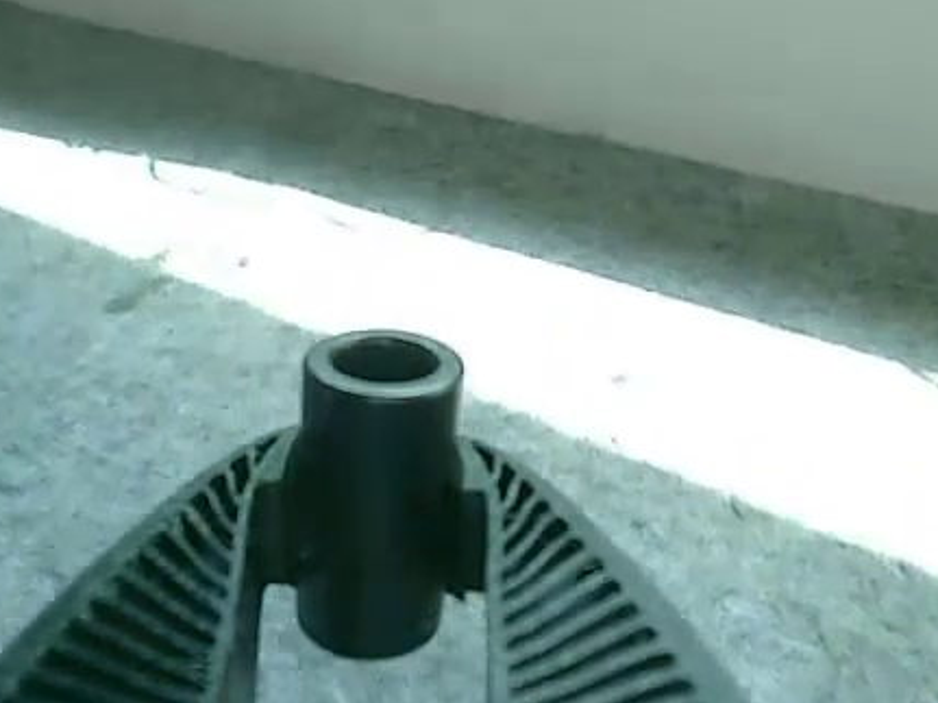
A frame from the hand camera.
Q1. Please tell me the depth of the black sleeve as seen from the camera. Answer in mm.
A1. 109

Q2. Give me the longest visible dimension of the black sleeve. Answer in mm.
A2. 39

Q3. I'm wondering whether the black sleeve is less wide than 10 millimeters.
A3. no

